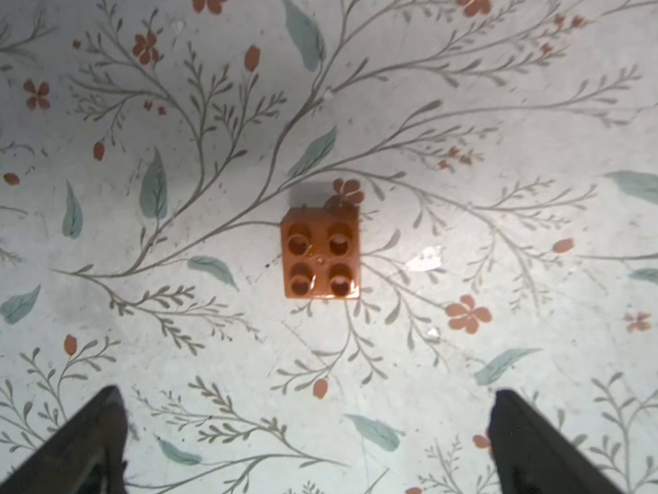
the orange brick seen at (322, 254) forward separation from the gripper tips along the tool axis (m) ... 0.06
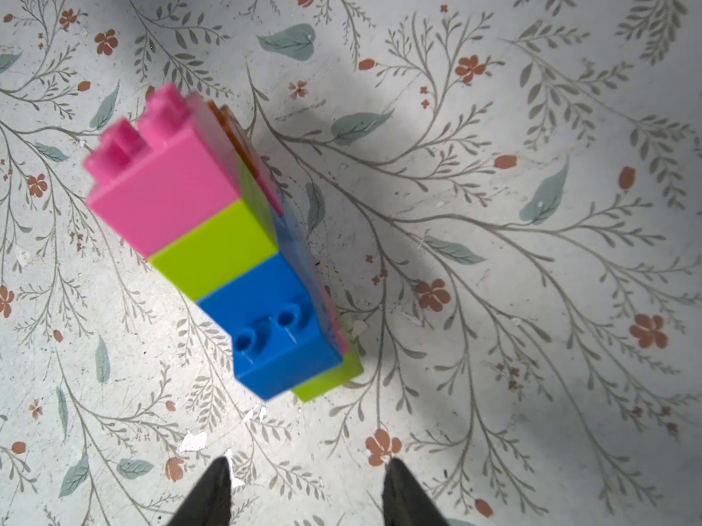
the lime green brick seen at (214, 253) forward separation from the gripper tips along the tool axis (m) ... 0.02
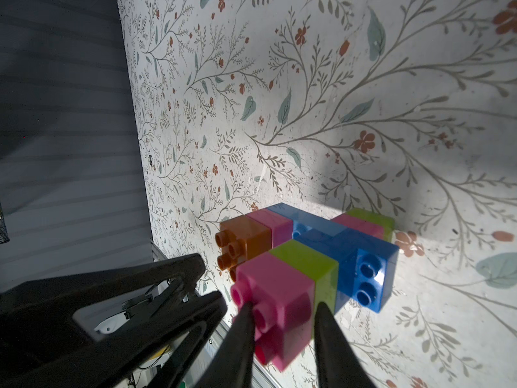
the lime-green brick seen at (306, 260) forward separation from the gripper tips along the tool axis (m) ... 0.02
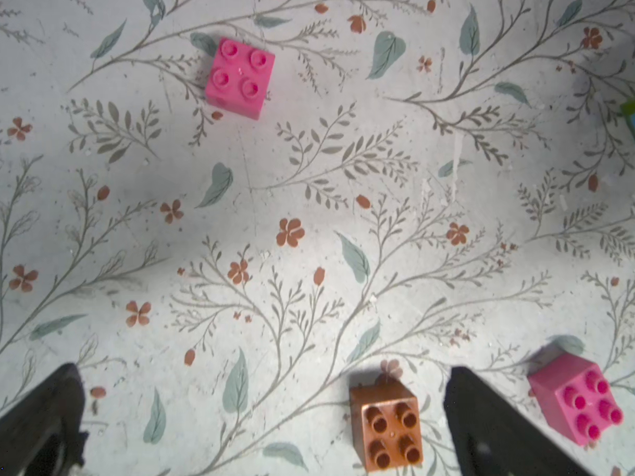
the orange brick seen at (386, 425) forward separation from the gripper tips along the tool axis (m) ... 0.05
